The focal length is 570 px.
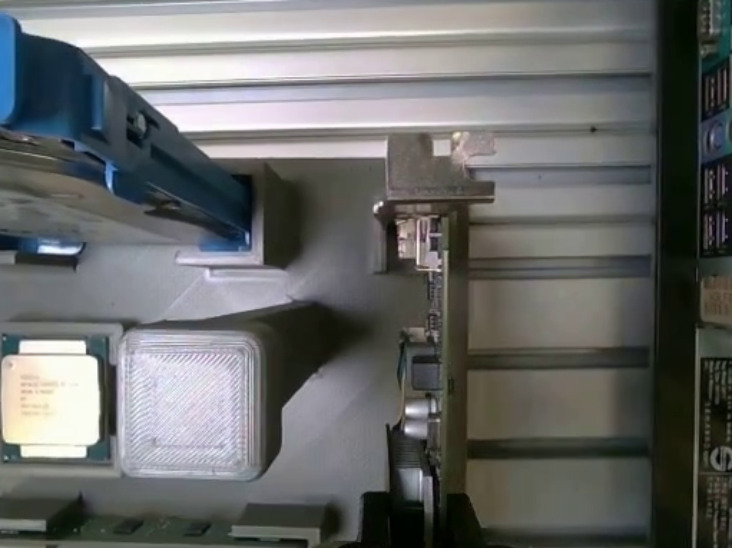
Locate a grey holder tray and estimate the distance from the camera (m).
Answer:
[331,415], 0.241 m

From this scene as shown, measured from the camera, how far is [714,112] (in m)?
0.213

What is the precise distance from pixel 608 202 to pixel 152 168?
0.629 ft

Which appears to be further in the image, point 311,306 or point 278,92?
point 278,92

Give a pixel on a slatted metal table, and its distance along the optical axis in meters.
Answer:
(343, 30), 0.251 meters

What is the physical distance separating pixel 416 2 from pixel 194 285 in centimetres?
15.7

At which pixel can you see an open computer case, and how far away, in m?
(724, 159), 0.206 m

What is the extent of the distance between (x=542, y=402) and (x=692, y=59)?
15.2 centimetres

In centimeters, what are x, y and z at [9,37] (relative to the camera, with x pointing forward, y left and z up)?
(8.3, 5.2, 3.4)

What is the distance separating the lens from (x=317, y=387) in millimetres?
242

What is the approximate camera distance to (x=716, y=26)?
0.686ft

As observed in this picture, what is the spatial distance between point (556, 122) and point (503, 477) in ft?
0.515

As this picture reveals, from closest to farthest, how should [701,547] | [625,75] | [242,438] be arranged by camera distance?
[242,438] → [701,547] → [625,75]

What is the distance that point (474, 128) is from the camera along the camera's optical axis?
247 millimetres

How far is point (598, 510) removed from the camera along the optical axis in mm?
240

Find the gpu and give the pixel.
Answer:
[457,316]

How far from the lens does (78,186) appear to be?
123mm

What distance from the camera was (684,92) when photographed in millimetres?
223

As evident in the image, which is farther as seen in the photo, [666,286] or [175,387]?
[666,286]

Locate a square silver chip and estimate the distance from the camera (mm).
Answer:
(50,395), 231 mm

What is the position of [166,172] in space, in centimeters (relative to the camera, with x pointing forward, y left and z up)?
(13.7, 4.8, 2.4)

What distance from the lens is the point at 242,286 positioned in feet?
0.802
